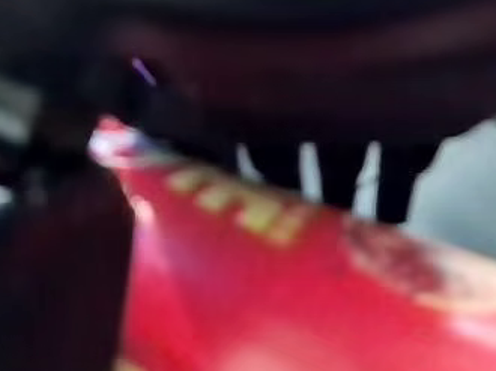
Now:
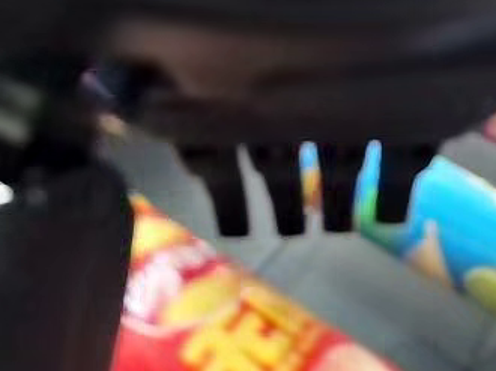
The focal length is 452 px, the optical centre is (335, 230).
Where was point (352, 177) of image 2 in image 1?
moved
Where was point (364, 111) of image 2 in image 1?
on the gripper
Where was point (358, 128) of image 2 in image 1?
on the gripper
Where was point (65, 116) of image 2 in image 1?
on the gripper
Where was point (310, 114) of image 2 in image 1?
on the gripper
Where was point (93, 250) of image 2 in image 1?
on the gripper
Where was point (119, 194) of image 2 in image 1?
on the gripper
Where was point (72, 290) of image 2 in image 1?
on the gripper
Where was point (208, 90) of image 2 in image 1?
on the gripper
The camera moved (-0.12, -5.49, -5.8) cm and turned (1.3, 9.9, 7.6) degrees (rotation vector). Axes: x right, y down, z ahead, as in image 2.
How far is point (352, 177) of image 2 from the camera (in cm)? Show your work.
In image 1: it moved, so can't triangulate
Depth by eye ≈ 11.0 cm
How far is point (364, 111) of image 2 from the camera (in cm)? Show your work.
In image 1: it moves with the camera, so can't triangulate
Depth by eye ≈ 6.4 cm
